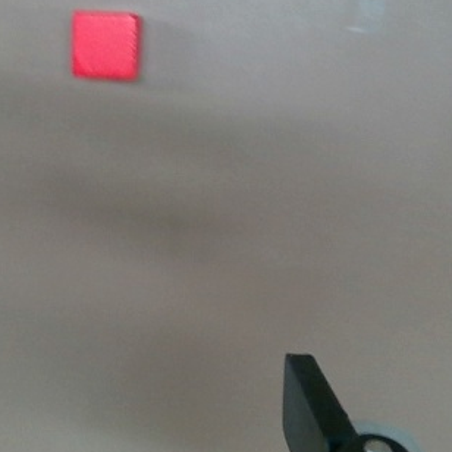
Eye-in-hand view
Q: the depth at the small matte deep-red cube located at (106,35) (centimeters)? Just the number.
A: 42.7
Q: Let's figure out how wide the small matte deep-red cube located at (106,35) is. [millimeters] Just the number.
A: 50
